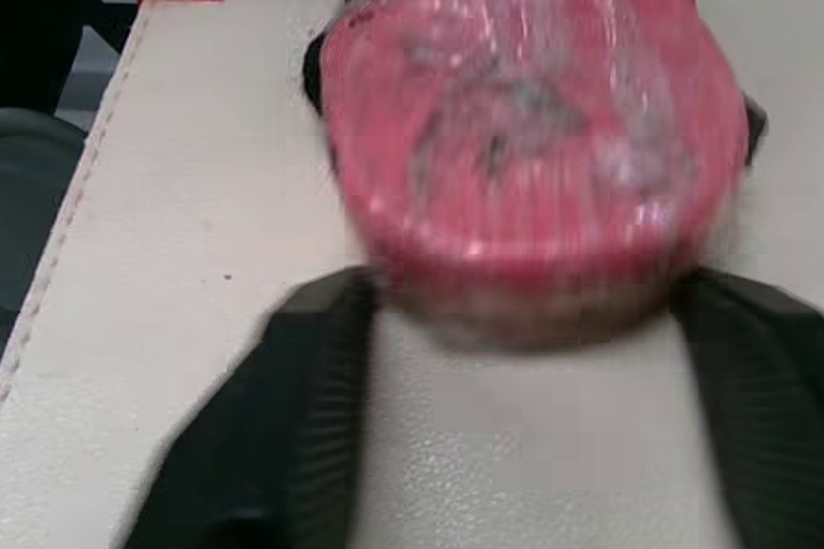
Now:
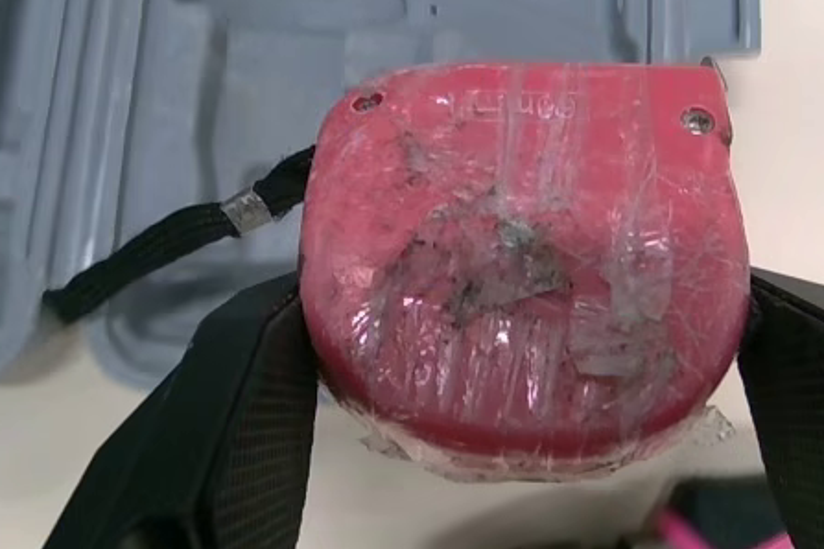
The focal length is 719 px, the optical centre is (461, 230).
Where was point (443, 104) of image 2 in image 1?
moved
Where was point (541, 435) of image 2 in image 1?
moved
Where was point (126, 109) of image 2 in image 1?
out of view
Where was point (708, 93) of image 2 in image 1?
moved
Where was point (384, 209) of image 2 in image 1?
moved
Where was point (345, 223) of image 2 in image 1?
moved
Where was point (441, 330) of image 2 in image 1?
moved
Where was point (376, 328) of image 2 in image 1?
moved
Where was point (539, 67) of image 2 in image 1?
moved
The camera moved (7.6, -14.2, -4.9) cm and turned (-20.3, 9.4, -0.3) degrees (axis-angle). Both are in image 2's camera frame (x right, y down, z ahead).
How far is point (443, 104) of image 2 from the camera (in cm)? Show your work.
In image 1: it moved, so can't triangulate
Depth by eye ≈ 9.8 cm
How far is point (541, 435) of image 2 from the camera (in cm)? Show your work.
In image 1: it moved, so can't triangulate
Depth by eye ≈ 8.2 cm
